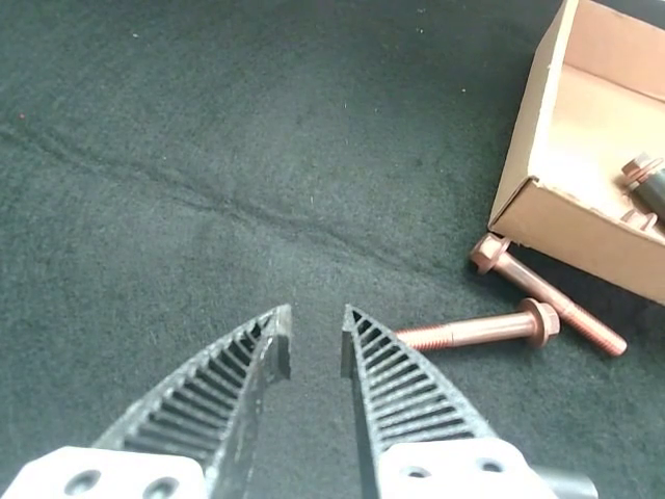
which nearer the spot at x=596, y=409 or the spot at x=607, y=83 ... The spot at x=596, y=409.
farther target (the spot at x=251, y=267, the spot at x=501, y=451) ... The spot at x=251, y=267.
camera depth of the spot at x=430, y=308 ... 7.5 inches.
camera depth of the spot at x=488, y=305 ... 7.6 inches.
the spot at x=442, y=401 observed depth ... 3.6 inches.
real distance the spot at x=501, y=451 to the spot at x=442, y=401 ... 0.6 inches.
